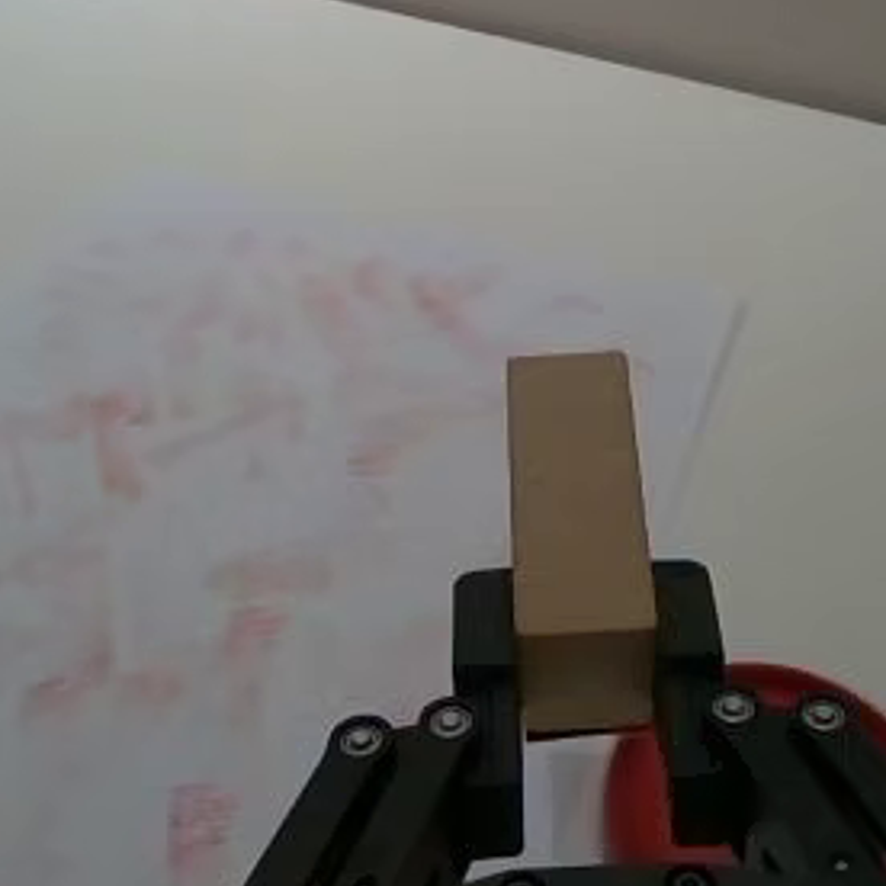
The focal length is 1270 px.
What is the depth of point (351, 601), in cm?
28.1
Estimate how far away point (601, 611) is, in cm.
15.8
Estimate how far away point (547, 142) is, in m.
0.469
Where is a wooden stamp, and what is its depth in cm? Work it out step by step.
Location: (576, 489)
Opposite edges: (567, 353), (592, 731)
Apparent size = sqrt((592 - 567)**2 + (731 - 353)**2) = 379 px
Physical size ~ 5.1 cm
Distance from the camera = focal length * physical size / apparent size = 1270 * 5.1 / 379 = 17.1 cm
